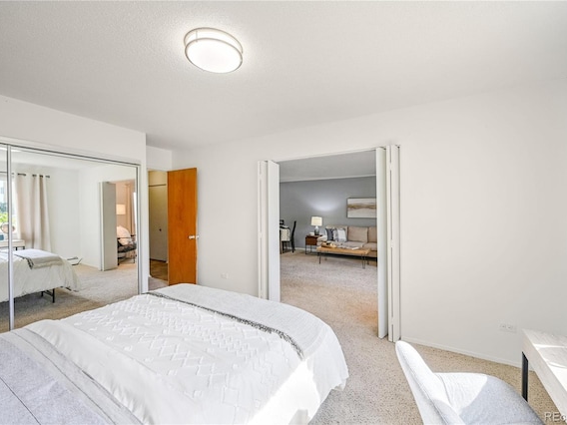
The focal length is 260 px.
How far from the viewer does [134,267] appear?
3550 mm

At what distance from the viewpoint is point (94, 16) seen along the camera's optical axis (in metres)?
1.45

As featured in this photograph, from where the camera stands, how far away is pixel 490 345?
2.32m

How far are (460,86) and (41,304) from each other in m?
4.60

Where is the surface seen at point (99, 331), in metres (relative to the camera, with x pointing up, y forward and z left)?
(-0.72, 1.58, 1.11)

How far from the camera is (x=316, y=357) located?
60.9 inches

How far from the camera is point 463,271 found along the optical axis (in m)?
2.43

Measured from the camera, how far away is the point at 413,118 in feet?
8.71

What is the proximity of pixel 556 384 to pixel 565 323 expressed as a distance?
5.13 ft

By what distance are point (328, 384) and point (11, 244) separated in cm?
315

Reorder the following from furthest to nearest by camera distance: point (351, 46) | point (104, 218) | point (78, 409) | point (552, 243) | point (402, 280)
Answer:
point (104, 218)
point (402, 280)
point (552, 243)
point (351, 46)
point (78, 409)

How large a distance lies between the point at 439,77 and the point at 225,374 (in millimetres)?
2569

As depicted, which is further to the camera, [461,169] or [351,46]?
[461,169]

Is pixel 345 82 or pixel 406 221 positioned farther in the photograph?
pixel 406 221

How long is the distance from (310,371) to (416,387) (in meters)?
0.65

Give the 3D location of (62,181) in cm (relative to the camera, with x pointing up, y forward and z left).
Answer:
(35, 292, 245)

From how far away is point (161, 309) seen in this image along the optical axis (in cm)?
193

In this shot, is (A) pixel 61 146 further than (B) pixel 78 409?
Yes

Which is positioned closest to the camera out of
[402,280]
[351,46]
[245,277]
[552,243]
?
[351,46]

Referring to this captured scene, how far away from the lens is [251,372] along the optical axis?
1.21 m

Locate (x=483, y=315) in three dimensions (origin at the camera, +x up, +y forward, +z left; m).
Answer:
(-0.96, 2.35, -1.87)

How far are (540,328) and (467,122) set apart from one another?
1.92m

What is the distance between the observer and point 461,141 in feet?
7.97
